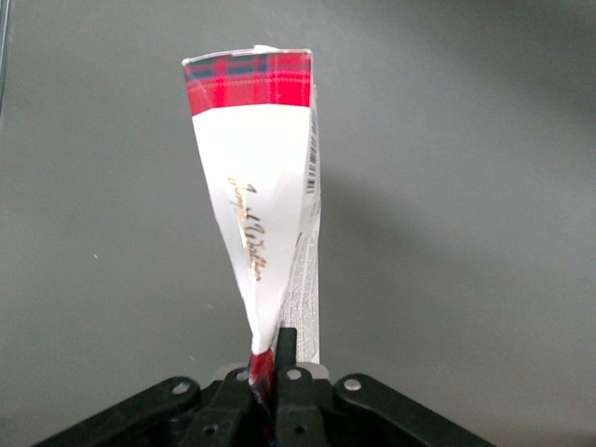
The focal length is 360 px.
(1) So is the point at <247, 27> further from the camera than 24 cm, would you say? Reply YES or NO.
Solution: YES
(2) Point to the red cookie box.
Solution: <265, 186>
